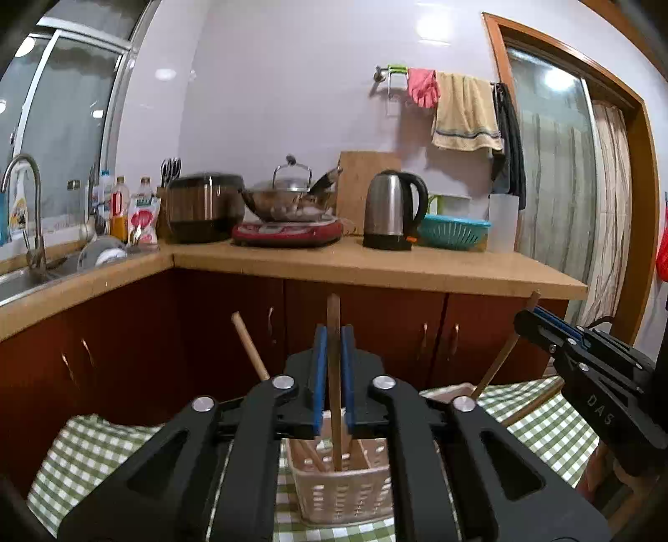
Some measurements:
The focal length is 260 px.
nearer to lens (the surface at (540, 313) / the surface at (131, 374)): The surface at (540, 313)
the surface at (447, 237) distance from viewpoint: 77 centimeters
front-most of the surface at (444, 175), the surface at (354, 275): The surface at (354, 275)
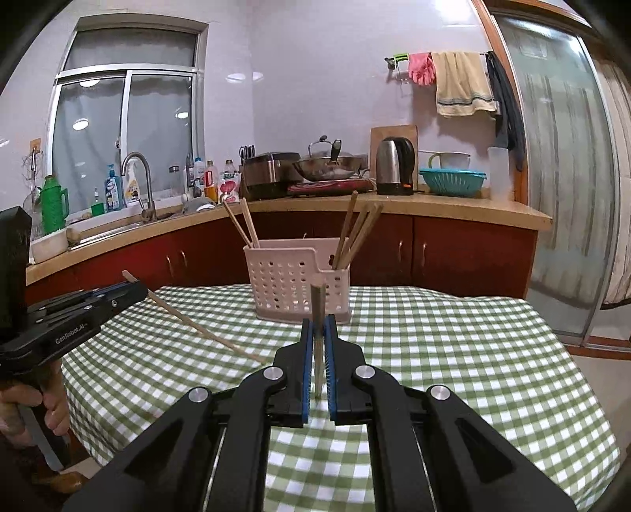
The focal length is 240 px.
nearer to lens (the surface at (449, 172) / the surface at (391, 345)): The surface at (391, 345)
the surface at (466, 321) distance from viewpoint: 38 centimeters
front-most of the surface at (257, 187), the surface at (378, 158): The surface at (378, 158)
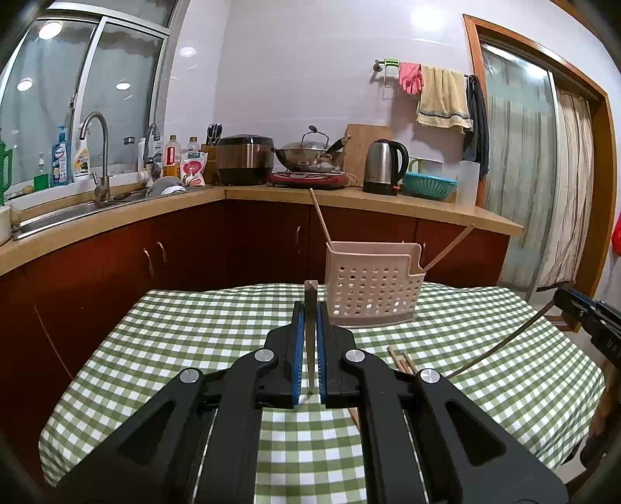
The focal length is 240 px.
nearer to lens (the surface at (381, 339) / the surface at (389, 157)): The surface at (381, 339)
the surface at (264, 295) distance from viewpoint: 52 centimeters
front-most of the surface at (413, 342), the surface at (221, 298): The surface at (413, 342)
